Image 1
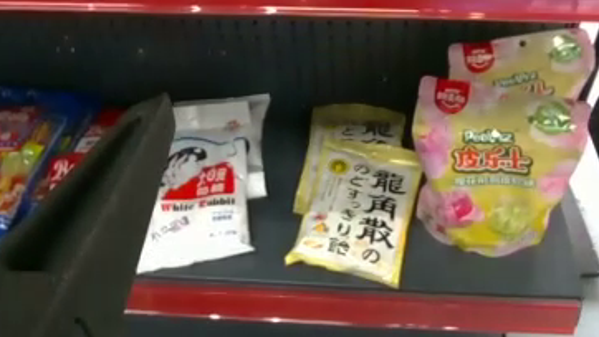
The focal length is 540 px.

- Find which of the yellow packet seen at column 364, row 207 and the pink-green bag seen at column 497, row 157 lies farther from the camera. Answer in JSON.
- {"result": "yellow packet"}
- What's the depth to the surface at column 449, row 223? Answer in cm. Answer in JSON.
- {"result_cm": 62.4}
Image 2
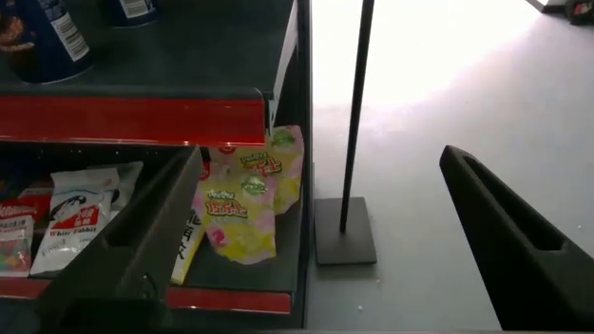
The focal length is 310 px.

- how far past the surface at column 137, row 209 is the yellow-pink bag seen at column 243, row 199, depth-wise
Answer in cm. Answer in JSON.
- {"result_cm": 42.7}
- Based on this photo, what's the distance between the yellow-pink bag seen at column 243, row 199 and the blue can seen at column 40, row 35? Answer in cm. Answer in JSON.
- {"result_cm": 32.9}
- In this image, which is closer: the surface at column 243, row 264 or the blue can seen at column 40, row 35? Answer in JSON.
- {"result": "blue can seen at column 40, row 35"}
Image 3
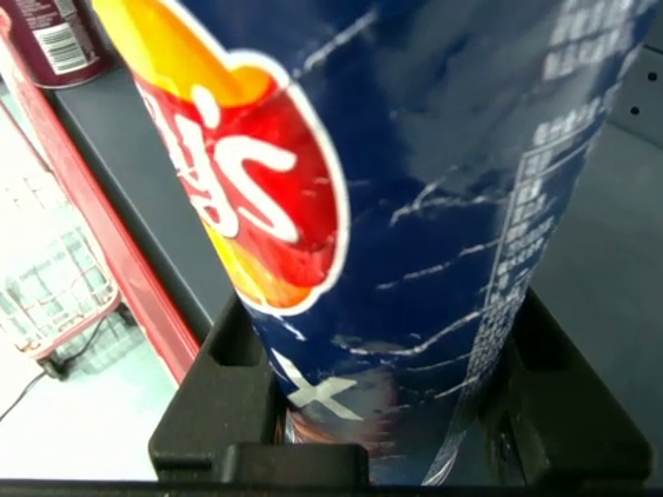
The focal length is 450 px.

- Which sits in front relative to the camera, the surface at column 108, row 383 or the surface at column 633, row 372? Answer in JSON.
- {"result": "surface at column 633, row 372"}
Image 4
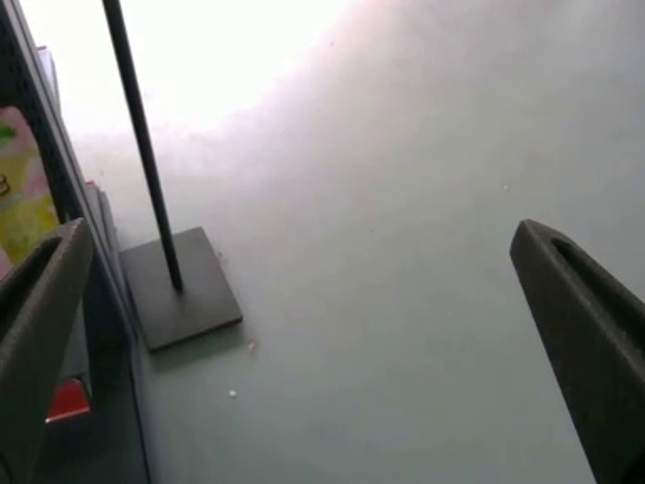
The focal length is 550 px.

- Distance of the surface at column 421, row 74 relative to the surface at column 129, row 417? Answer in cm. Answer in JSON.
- {"result_cm": 146.2}
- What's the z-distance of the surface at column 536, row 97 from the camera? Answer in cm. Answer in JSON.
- {"result_cm": 188.1}
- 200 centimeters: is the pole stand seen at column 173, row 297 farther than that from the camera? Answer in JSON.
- {"result": false}
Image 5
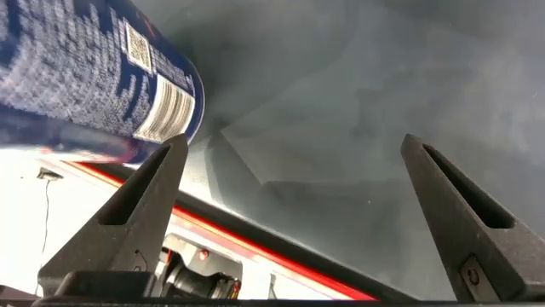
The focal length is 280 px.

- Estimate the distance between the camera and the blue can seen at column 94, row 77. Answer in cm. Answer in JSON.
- {"result_cm": 7.8}
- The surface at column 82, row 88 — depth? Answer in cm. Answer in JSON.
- {"result_cm": 7.6}
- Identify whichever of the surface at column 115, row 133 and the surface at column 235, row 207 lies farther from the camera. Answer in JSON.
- {"result": "surface at column 235, row 207"}
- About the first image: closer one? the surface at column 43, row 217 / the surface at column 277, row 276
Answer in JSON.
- {"result": "surface at column 43, row 217"}
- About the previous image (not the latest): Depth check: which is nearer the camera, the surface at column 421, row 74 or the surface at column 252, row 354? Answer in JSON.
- {"result": "surface at column 252, row 354"}
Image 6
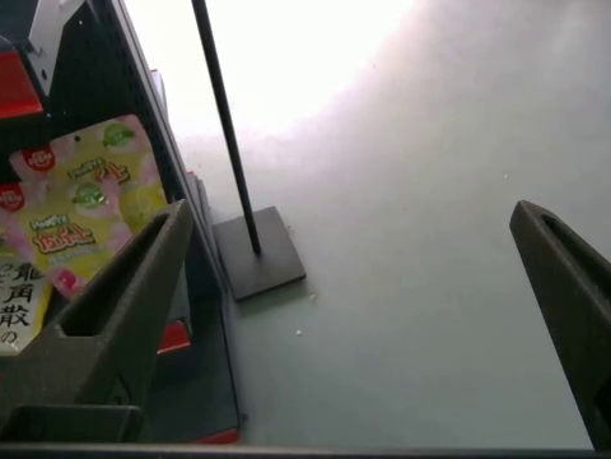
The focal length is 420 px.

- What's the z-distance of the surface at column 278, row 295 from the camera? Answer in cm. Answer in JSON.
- {"result_cm": 124.4}
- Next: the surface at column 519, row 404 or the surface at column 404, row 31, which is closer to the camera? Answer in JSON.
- {"result": "surface at column 519, row 404"}
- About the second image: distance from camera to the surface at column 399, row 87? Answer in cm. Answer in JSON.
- {"result_cm": 187.8}
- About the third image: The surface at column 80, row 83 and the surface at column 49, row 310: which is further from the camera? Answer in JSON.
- {"result": "surface at column 49, row 310"}
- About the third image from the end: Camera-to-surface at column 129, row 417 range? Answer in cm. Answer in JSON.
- {"result_cm": 94.7}
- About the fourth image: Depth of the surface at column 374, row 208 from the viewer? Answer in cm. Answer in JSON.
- {"result_cm": 151.6}
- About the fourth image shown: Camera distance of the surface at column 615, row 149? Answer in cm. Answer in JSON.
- {"result_cm": 174.2}
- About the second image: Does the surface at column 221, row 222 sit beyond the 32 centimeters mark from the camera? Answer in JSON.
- {"result": true}
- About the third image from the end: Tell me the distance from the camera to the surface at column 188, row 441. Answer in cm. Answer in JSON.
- {"result_cm": 107.2}
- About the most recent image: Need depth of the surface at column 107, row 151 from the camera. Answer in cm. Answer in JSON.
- {"result_cm": 60.7}
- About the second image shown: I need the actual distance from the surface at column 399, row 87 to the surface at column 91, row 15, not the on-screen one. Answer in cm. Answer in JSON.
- {"result_cm": 173.3}
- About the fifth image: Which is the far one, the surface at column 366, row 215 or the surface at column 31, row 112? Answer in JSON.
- {"result": "surface at column 366, row 215"}
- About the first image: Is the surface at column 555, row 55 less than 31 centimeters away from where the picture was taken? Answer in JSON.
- {"result": false}
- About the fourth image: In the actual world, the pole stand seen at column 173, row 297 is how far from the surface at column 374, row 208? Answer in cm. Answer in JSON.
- {"result_cm": 59.1}
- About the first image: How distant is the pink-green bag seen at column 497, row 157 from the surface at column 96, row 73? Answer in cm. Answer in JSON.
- {"result_cm": 57.5}
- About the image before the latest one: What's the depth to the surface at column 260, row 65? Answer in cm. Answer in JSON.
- {"result_cm": 15.2}
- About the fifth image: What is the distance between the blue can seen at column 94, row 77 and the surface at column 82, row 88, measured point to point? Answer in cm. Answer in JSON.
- {"result_cm": 0.4}
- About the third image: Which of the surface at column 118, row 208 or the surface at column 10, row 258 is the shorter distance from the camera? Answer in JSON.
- {"result": "surface at column 118, row 208"}
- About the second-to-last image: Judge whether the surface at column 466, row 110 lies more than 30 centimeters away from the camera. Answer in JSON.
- {"result": false}
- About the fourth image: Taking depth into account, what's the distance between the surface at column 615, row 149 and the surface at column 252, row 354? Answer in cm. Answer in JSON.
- {"result_cm": 124.6}
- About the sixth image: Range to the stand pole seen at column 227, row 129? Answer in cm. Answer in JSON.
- {"result_cm": 92.3}
